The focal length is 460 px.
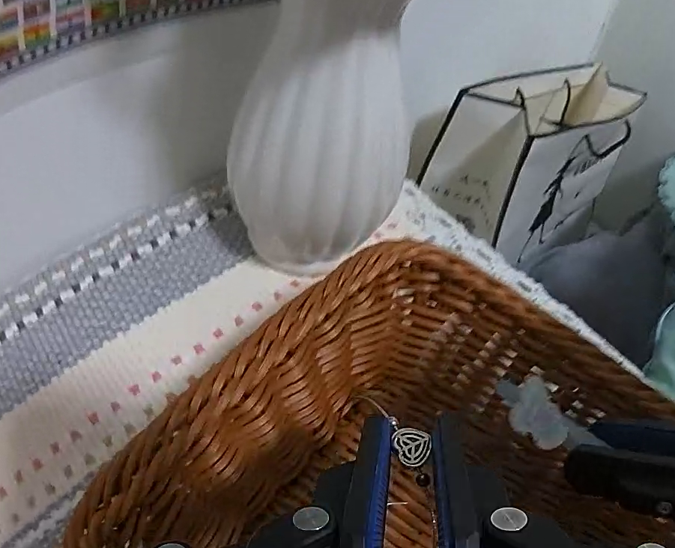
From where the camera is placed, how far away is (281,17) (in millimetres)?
171

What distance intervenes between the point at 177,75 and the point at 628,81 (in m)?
0.637

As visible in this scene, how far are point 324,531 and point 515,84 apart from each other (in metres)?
0.454

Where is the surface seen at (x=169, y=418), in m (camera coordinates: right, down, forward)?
(-0.052, 0.042, 0.129)

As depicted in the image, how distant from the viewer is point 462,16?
13.48 inches

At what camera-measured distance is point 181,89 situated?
0.779 feet

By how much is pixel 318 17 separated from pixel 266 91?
0.131ft

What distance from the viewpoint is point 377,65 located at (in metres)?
0.180

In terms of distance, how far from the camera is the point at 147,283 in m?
0.238

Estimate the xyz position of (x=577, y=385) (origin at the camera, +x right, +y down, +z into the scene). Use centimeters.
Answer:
(9.6, 4.5, 16.4)

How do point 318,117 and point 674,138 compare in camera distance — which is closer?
point 318,117

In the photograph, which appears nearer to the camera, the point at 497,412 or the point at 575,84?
the point at 497,412

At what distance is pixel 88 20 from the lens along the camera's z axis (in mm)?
173

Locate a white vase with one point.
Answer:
(319,146)

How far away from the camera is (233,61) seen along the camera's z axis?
0.248 meters

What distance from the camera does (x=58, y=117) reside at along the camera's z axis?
0.640 ft

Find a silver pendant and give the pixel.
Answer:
(412,445)

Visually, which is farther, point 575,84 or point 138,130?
point 575,84

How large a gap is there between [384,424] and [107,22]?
0.710 feet

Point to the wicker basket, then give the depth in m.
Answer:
(246,416), 0.148 m
